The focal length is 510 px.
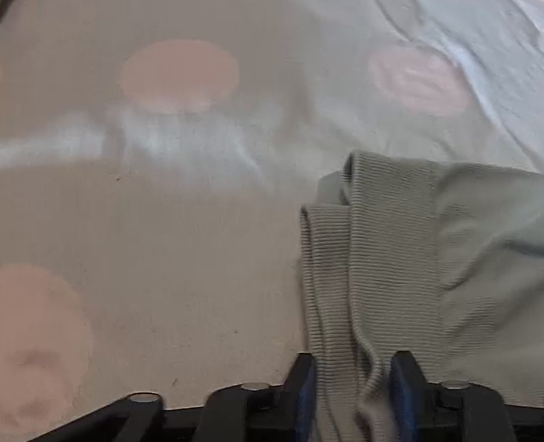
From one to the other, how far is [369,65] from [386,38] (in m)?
0.04

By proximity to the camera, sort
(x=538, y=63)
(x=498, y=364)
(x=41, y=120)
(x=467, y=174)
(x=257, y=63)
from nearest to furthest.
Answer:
1. (x=498, y=364)
2. (x=467, y=174)
3. (x=41, y=120)
4. (x=257, y=63)
5. (x=538, y=63)

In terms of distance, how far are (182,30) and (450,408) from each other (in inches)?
11.47

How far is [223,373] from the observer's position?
0.18 meters

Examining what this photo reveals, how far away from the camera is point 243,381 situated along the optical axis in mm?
181

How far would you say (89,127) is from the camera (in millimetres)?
255

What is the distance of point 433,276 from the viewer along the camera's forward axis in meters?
0.17

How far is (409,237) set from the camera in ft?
0.59

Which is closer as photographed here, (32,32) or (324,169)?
(324,169)

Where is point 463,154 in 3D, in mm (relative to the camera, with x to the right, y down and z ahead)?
(106, -38, 269)

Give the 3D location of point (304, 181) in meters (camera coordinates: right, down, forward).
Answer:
(0.016, -0.019, 0.244)

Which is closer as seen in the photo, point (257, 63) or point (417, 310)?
point (417, 310)

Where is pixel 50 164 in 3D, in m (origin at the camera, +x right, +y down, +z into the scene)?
(-0.113, -0.029, 0.238)

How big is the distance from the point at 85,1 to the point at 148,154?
0.575 feet

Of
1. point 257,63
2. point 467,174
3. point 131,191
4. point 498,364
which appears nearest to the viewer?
point 498,364

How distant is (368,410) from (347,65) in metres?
0.23

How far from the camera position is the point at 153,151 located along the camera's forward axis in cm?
24.8

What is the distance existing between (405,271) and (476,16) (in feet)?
1.01

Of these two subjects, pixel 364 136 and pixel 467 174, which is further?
pixel 364 136

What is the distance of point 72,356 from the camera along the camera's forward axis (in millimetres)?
181

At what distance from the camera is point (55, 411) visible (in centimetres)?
16.7

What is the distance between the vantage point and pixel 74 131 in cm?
25.3

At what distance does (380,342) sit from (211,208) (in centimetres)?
10.5
